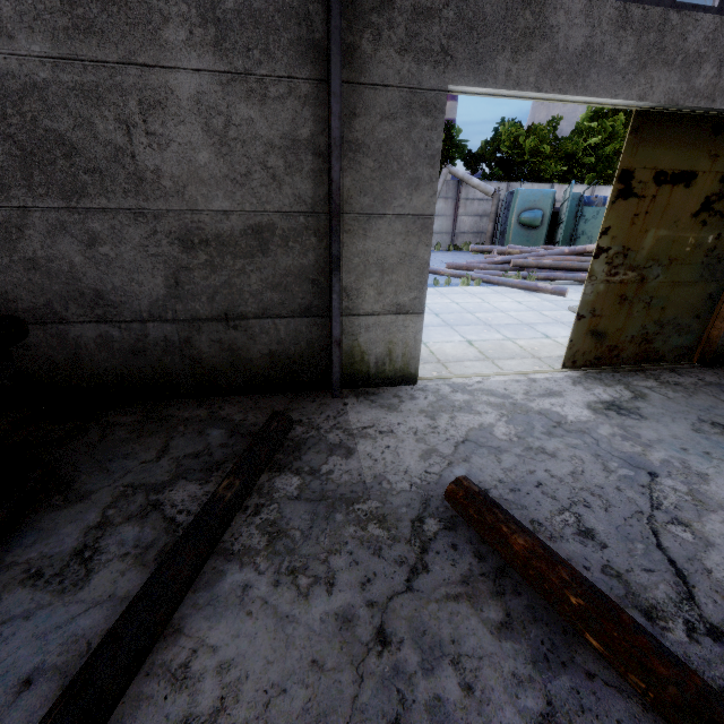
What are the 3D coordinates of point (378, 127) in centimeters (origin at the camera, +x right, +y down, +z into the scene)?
(19, -273, 420)

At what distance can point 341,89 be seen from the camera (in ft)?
12.4

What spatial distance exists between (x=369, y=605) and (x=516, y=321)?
815 centimetres

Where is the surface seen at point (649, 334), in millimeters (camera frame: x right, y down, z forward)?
(5129, -494, 6449)

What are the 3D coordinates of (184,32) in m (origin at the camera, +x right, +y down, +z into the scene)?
(-1.75, -3.26, 3.58)

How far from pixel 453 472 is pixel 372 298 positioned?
8.24ft

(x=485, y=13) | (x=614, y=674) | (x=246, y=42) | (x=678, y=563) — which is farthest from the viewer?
(x=485, y=13)

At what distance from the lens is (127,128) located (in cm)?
381

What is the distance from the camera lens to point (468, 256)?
19422mm

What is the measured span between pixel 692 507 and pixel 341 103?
5478mm

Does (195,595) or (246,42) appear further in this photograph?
(246,42)

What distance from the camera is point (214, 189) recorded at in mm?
4180

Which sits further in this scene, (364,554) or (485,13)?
(485,13)

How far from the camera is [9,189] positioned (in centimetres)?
386

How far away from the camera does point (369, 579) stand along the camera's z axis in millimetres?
2836

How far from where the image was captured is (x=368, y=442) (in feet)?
14.4

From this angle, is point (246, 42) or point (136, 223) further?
point (136, 223)

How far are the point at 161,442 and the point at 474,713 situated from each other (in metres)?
3.89

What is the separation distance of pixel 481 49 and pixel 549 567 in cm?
520

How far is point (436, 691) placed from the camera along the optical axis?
221 centimetres

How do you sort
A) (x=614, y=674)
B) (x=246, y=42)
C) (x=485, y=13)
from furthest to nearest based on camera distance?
1. (x=485, y=13)
2. (x=246, y=42)
3. (x=614, y=674)

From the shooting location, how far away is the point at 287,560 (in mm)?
2965

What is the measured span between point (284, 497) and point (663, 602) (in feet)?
10.5
